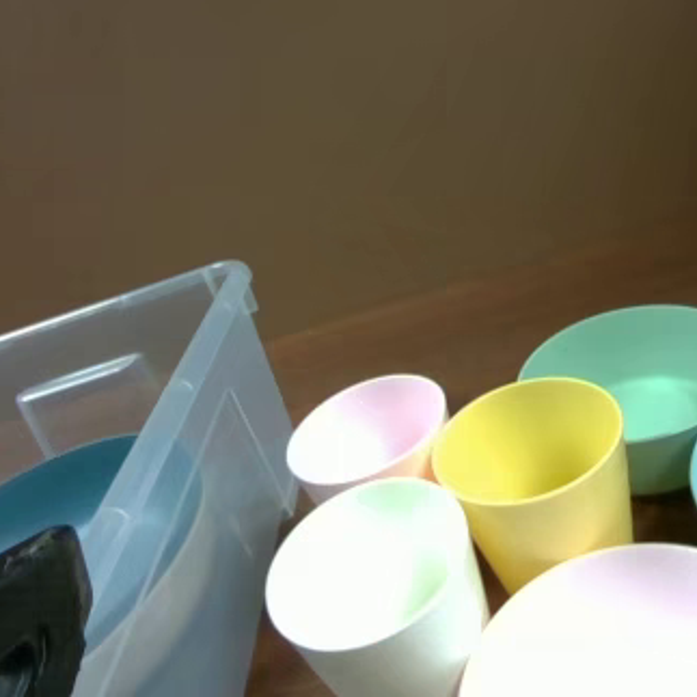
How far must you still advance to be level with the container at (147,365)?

0.302 meters or so.

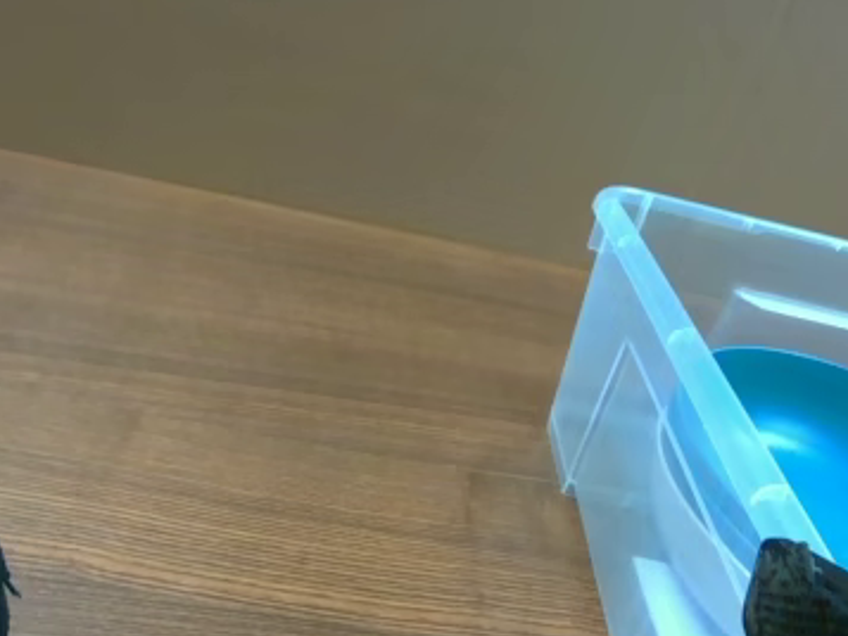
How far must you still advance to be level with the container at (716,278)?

0.304 meters or so.

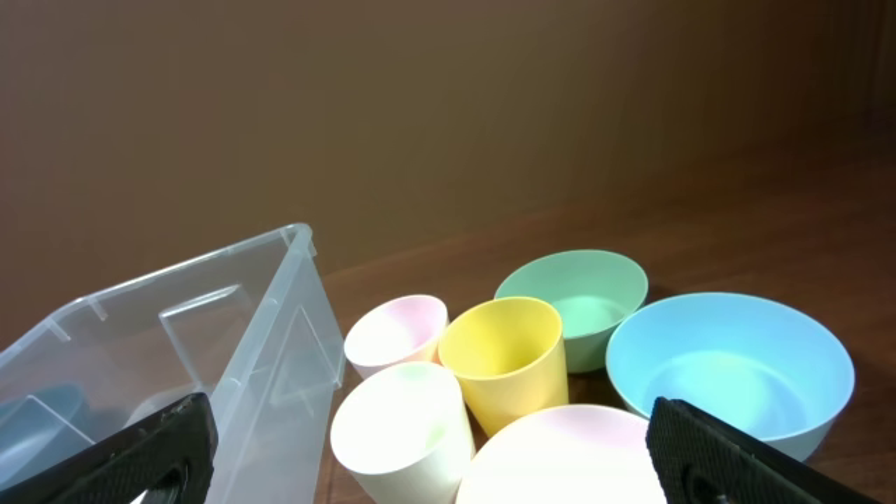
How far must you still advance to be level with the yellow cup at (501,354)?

0.188 meters or so.

